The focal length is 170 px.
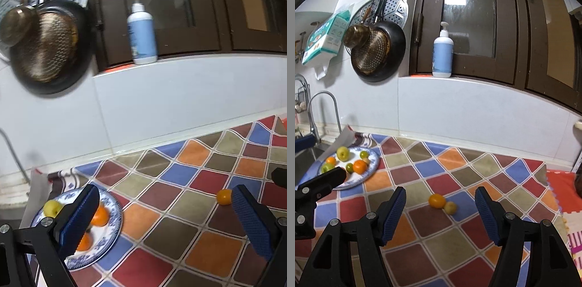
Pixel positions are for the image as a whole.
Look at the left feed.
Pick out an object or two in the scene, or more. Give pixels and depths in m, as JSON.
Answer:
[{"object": "orange", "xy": [223, 196], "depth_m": 0.265}]

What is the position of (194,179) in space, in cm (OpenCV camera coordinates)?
(10.7, 7.9, 35.6)

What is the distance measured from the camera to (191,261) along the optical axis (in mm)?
197

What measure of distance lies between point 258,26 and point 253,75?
0.215m

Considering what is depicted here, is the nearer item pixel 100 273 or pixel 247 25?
pixel 100 273

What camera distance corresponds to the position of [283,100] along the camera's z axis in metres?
0.449

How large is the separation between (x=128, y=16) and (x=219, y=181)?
46.3cm

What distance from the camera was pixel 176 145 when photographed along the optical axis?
42.9 centimetres

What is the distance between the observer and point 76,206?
0.090 metres

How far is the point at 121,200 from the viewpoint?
1.136 feet

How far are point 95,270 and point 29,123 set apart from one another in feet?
1.222

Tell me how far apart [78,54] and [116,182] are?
0.302m

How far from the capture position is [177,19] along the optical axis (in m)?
0.385

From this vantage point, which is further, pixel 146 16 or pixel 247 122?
pixel 247 122

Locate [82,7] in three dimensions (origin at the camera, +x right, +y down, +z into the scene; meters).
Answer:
(-0.145, -0.290, 0.273)

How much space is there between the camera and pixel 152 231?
26.4 centimetres

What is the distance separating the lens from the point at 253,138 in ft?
1.389

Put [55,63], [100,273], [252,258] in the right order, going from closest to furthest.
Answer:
1. [252,258]
2. [100,273]
3. [55,63]
